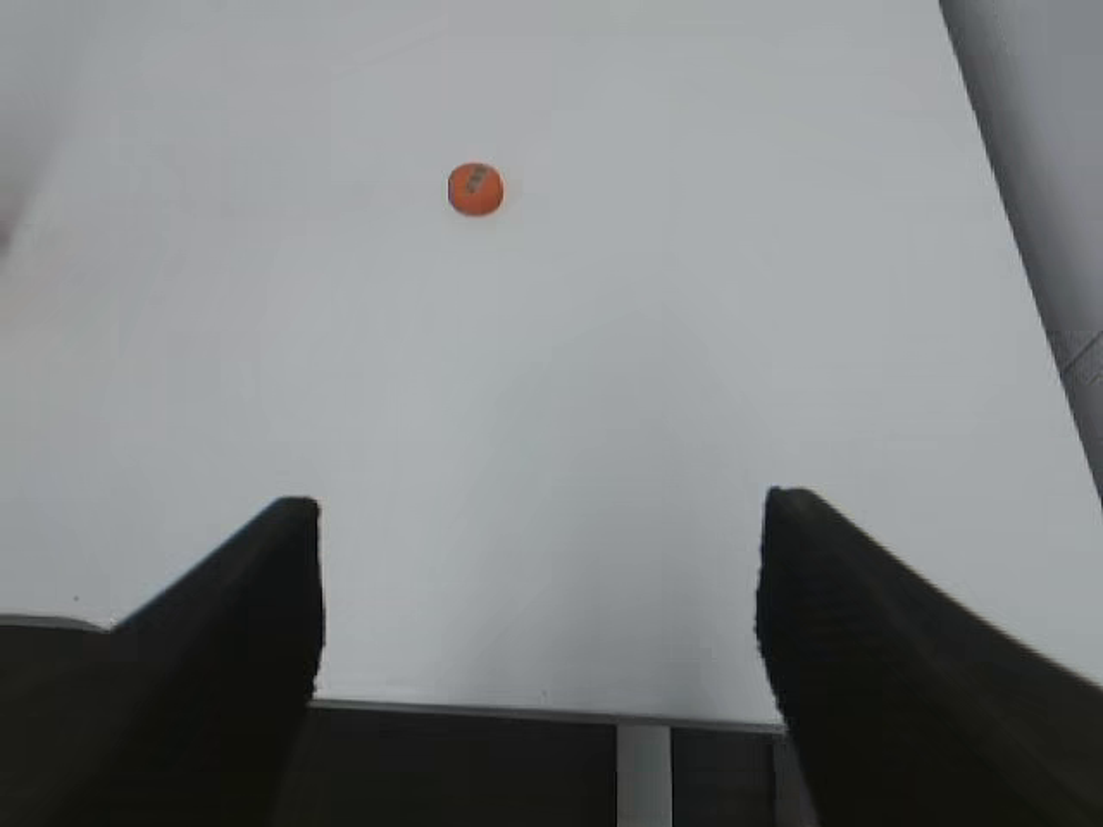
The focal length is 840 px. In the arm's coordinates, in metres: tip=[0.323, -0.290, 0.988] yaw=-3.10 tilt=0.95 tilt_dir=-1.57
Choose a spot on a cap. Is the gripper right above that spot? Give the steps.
Cap: at (474, 186)
Spot straight below the gripper: (508, 756)
Gap right in the picture ≈ -0.020 m
Gap up in the picture ≈ 0.276 m
Picture right, in the arm's axes = (cos(yaw), sin(yaw)) = (cos(-3.10), sin(-3.10)) = (-0.999, -0.042)
Picture up, in the arm's axes = (-sin(yaw), cos(yaw)) = (0.042, -0.999)
Move = gap right * picture right + gap up * picture up = -0.020 * (-0.999, -0.042) + 0.276 * (0.042, -0.999) = (0.032, -0.275) m
Target = tip + move = (0.323, -0.290) + (0.032, -0.275) = (0.355, -0.565) m
Distance to move = sqrt(0.032^2 + (-0.275)^2) = 0.277 m
Lined up (within 0.02 m)? 0.277 >= 0.02, so no
